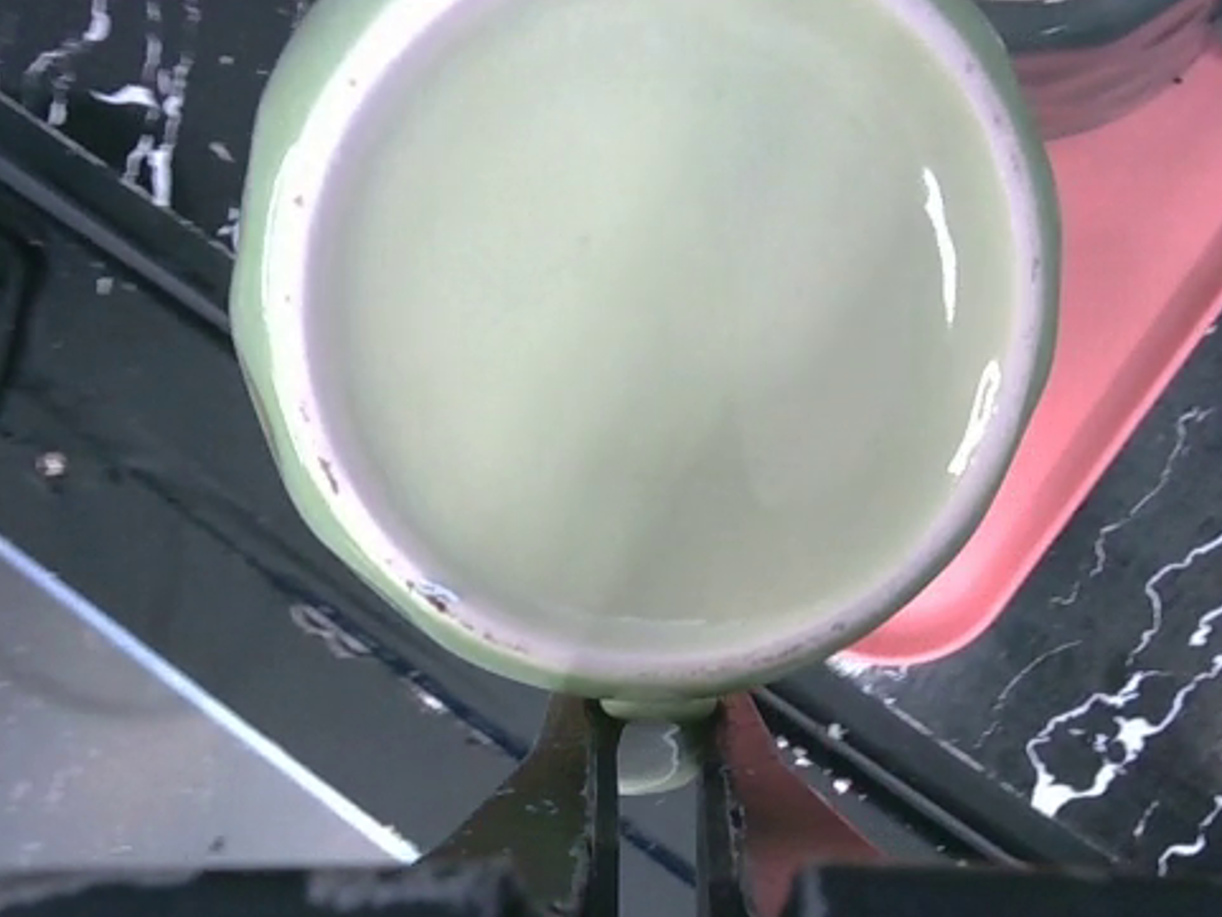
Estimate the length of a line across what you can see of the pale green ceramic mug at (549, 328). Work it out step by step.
True size ≈ 7.7 cm
Edges: (235, 328), (1053, 328)
Apparent size = 1053 - 235 = 818 px
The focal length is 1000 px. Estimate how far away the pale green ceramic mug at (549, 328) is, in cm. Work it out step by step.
Distance from the camera = focal length * true size / apparent size = 1000 * 7.7 / 818 = 9.4 cm
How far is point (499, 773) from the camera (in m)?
0.329
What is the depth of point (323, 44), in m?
0.084
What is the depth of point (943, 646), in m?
0.262
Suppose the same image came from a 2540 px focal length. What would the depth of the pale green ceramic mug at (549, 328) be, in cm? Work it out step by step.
Distance from the camera = focal length * true size / apparent size = 2540 * 7.7 / 818 = 23.9 cm
